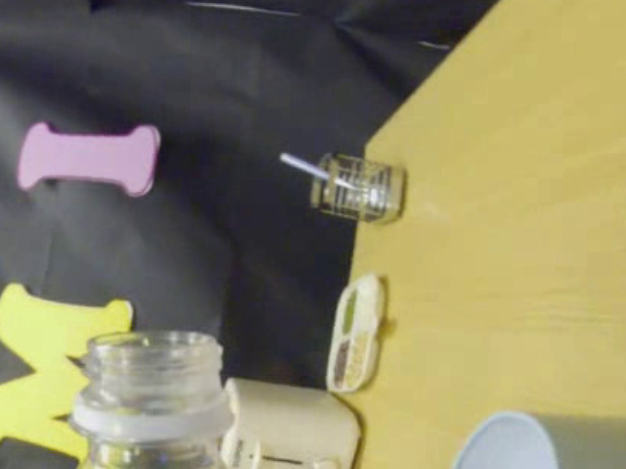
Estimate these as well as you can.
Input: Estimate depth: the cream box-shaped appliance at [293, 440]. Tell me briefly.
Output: Looks like 19.2 in.
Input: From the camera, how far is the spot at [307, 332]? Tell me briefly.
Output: 32.8 in from the camera.
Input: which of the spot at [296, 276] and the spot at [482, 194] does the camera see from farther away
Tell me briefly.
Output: It's the spot at [296, 276].
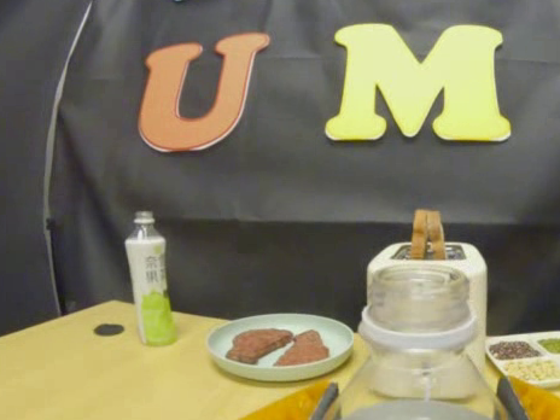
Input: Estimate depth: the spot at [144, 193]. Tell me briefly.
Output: Looks like 31.6 in.
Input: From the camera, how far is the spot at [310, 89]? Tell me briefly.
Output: 28.0 in from the camera.
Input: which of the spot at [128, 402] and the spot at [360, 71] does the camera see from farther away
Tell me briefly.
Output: It's the spot at [360, 71].
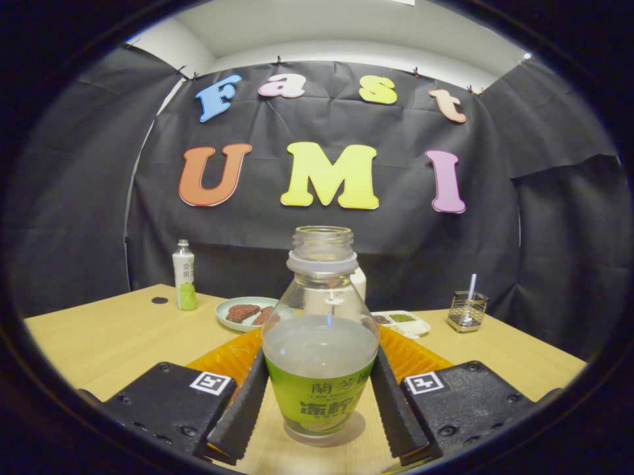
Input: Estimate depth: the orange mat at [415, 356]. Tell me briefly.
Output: Looks like 3.3 in.
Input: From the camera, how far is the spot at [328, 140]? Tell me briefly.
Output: 28.7 in from the camera.
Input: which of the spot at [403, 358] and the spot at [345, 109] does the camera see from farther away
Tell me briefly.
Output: It's the spot at [345, 109].
